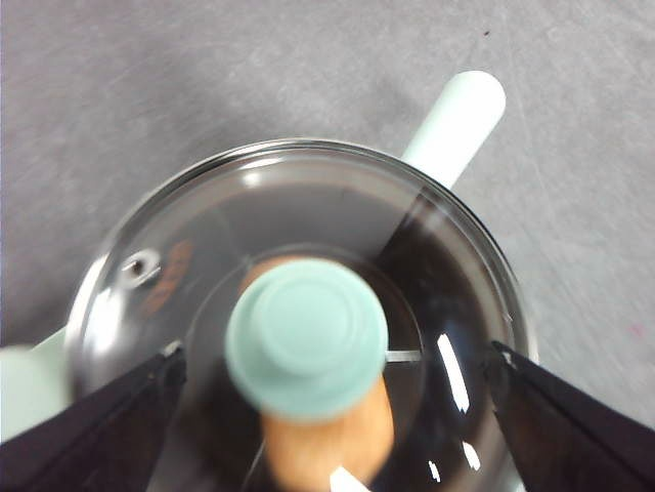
The approach depth from the fingertips to the lid located at column 169, row 276 is about 61 mm.
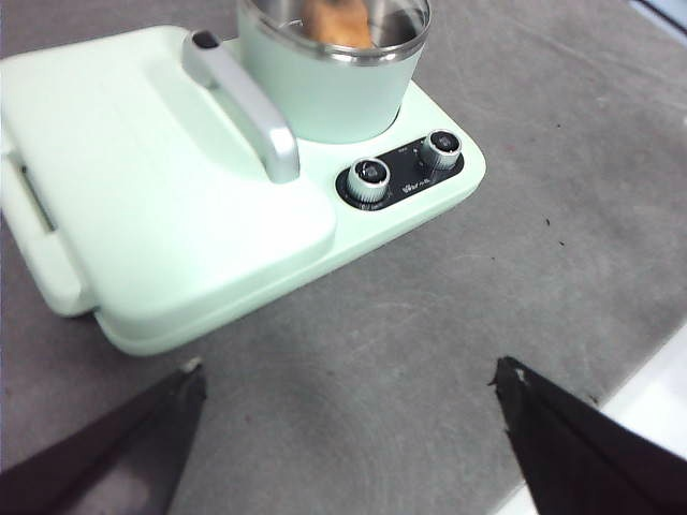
The approach depth from the fingertips to the orange-brown potato located at column 335, row 21 is about 321 mm.
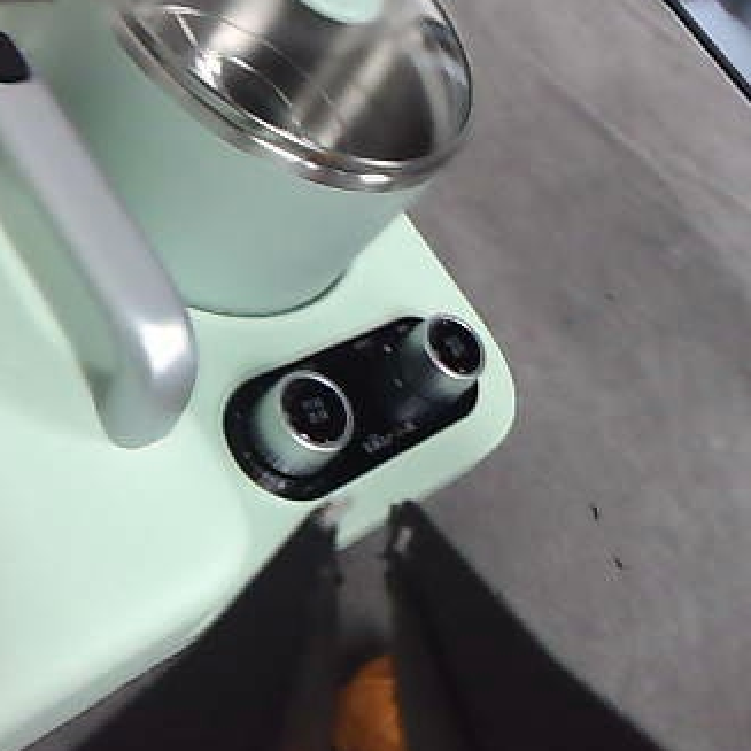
The approach depth from the fingertips to the knob located at column 304, row 414 is about 219 mm.
